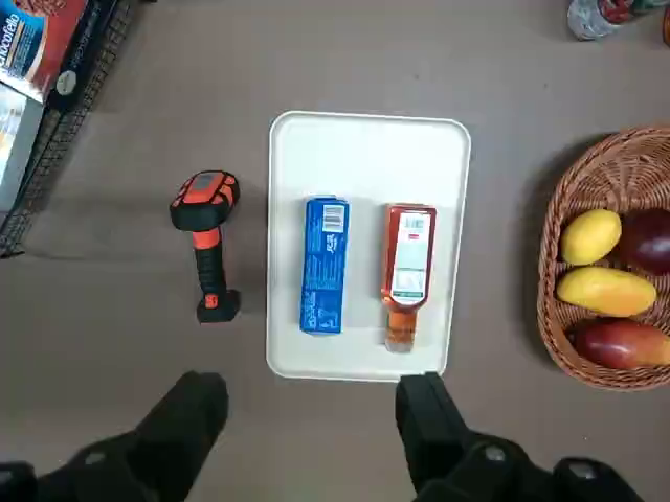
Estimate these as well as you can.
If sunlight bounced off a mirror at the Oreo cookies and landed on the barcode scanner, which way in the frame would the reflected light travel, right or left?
left
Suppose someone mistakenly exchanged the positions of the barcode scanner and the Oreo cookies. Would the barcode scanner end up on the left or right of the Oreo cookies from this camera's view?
right
